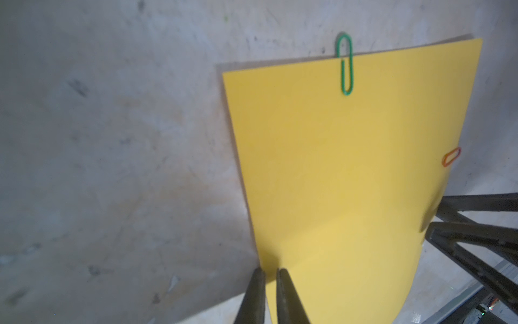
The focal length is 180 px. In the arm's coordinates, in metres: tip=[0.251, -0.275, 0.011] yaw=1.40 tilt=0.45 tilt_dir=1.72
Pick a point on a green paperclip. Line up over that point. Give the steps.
Green paperclip: pixel (344, 35)
Going straight down, the gripper lands at: (265, 274)
Gap right in the picture ≈ 0.031 m
Gap up in the picture ≈ 0.103 m
Picture right, in the arm's axes = (cos(yaw), sin(yaw)) = (cos(1.40), sin(1.40)) = (0.170, 0.985)
Picture up, in the arm's axes = (-sin(yaw), cos(yaw)) = (-0.985, 0.170)
Move = gap right * picture right + gap up * picture up = 0.031 * (0.170, 0.985) + 0.103 * (-0.985, 0.170) = (-0.096, 0.048) m
Target = tip + move = (0.251, -0.275) + (-0.096, 0.048) = (0.155, -0.227) m
Distance to move = sqrt((-0.096)^2 + 0.048^2) = 0.107 m
Lined up to begin with (within 0.02 m)? 0.107 >= 0.02, so no
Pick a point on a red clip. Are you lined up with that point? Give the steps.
Red clip: pixel (457, 150)
Going straight down, the gripper lands at: (265, 274)
Gap right in the picture ≈ 0.148 m
Gap up in the picture ≈ 0.051 m
Picture right, in the arm's axes = (cos(yaw), sin(yaw)) = (cos(1.40), sin(1.40)) = (0.170, 0.985)
Picture up, in the arm's axes = (-sin(yaw), cos(yaw)) = (-0.985, 0.170)
Move = gap right * picture right + gap up * picture up = 0.148 * (0.170, 0.985) + 0.051 * (-0.985, 0.170) = (-0.025, 0.154) m
Target = tip + move = (0.251, -0.275) + (-0.025, 0.154) = (0.226, -0.121) m
Distance to move = sqrt((-0.025)^2 + 0.154^2) = 0.156 m
Lined up (within 0.02 m)? 0.156 >= 0.02, so no
